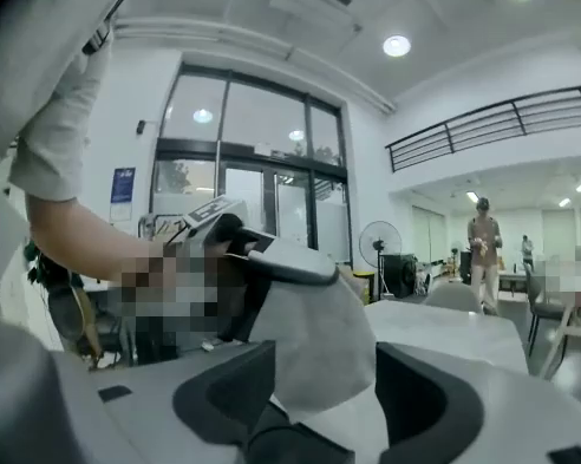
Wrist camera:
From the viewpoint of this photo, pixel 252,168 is 2.91 m away.
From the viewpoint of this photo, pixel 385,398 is 0.06 m away.
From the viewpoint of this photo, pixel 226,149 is 2.70 m away.
